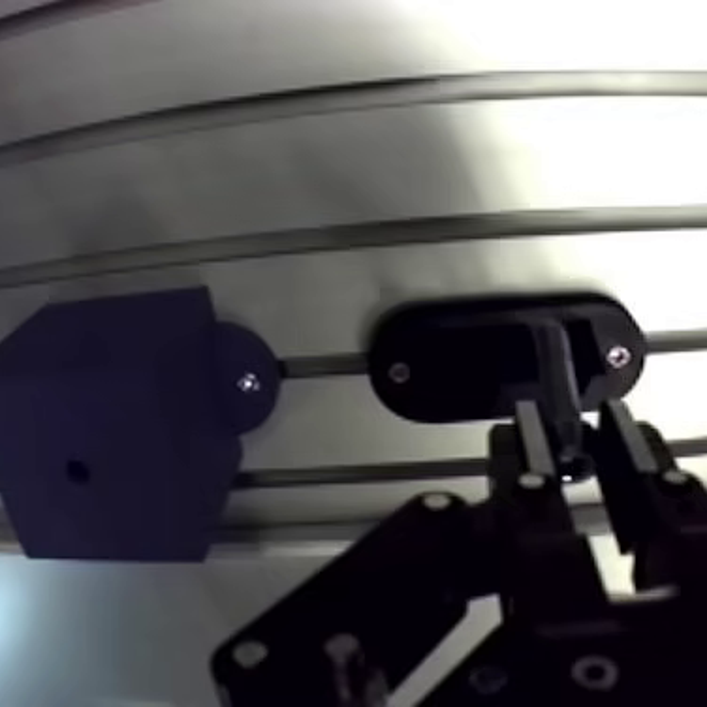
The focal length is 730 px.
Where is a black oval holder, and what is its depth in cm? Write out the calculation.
Position in the image: (459, 358)
Edge pixels: (388, 312), (613, 398)
Span in pixels = √((613 - 388)² + (398 - 312)²) = 241 px
Physical span ≈ 9.0 cm
Distance = focal length · physical span / span in pixels = 730 · 9.0 / 241 = 27.3 cm
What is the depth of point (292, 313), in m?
0.267
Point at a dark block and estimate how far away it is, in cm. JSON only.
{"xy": [102, 452], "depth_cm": 21.0}
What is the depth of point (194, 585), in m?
0.314
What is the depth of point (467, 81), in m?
0.240
